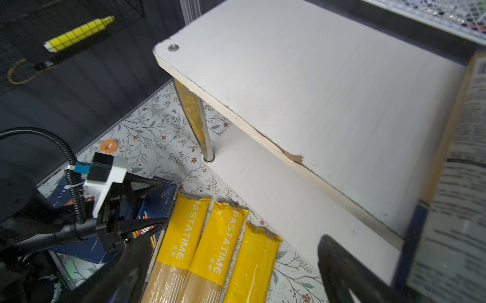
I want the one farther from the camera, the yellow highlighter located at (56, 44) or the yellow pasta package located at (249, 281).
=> the yellow pasta package
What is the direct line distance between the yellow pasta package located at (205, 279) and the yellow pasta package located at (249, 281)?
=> 93 millimeters
